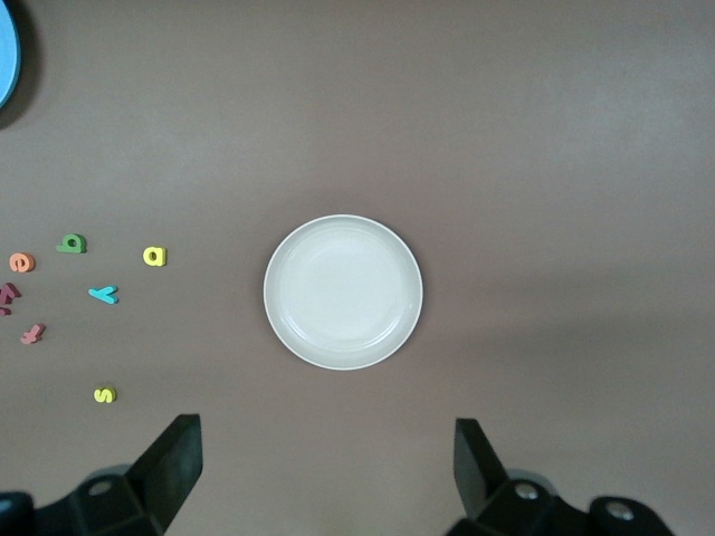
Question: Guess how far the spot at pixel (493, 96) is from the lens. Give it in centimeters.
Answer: 52.3

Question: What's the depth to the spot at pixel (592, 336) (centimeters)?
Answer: 57.2

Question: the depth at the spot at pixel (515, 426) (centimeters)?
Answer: 59.5

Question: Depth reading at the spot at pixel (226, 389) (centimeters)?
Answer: 59.3

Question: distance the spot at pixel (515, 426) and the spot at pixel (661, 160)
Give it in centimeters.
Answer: 39.3

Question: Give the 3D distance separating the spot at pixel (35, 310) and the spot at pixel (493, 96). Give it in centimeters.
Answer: 65.9

